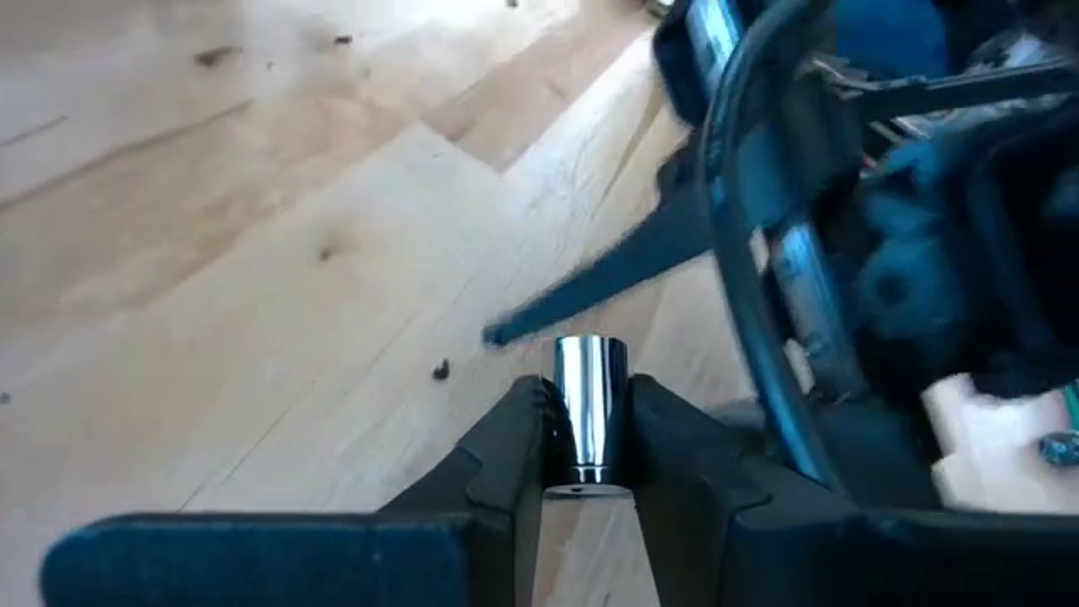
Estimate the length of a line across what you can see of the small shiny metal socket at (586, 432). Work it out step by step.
Actual span ≈ 2.7 cm
Opposite edges: (586, 336), (586, 493)
Span in the image = 493 - 336 = 157 px
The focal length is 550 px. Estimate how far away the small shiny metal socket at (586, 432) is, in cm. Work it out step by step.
Distance = focal length × actual span / span in the image = 550 × 2.7 / 157 = 9.5 cm
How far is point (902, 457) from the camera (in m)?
0.106
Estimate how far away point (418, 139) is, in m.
0.230
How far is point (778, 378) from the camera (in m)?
0.097
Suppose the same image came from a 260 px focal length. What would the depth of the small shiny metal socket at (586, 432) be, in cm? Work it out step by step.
Distance = focal length × actual span / span in the image = 260 × 2.7 / 157 = 4.5 cm
